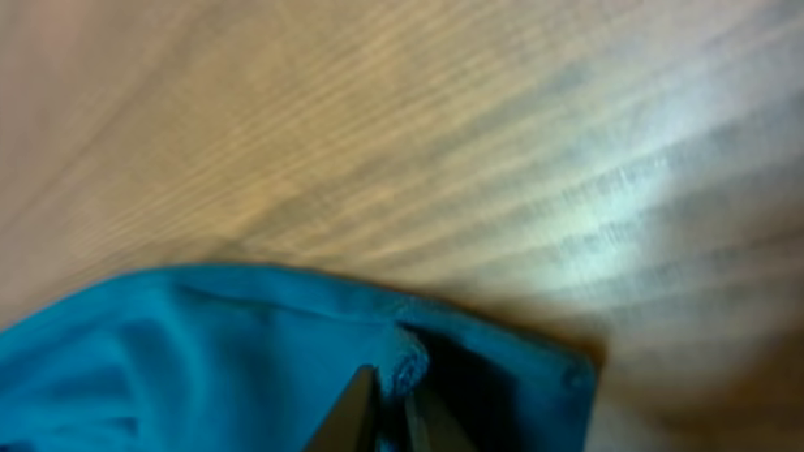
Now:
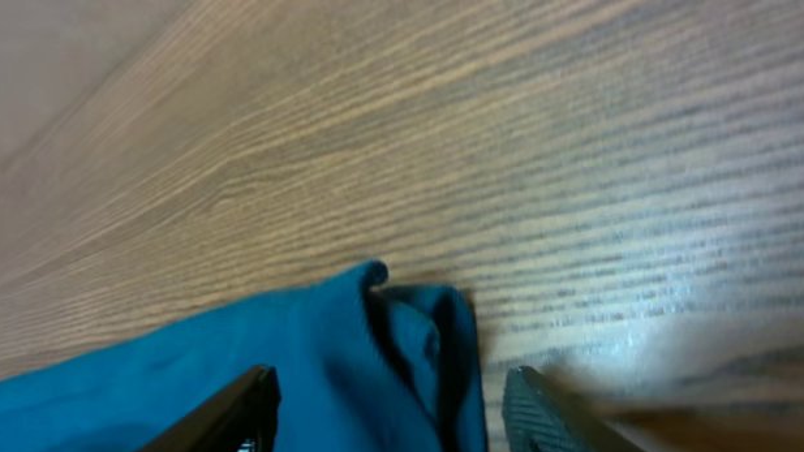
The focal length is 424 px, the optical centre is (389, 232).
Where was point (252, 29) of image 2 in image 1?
out of view
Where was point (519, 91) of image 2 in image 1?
out of view
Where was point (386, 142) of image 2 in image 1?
out of view
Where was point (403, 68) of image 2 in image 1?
out of view
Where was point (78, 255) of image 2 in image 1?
[71, 168]
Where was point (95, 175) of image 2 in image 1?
[62, 83]
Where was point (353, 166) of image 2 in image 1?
out of view
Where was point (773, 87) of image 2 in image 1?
out of view
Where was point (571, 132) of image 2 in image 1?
out of view
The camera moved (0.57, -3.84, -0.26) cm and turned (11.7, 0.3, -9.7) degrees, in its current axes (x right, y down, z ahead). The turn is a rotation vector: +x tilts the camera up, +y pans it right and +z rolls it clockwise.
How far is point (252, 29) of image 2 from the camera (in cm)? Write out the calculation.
Same point in image 1: out of view, so can't triangulate
Depth ~ 23.5 cm
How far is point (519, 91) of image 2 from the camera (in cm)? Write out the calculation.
Same point in image 1: out of view, so can't triangulate
Depth ~ 13.0 cm
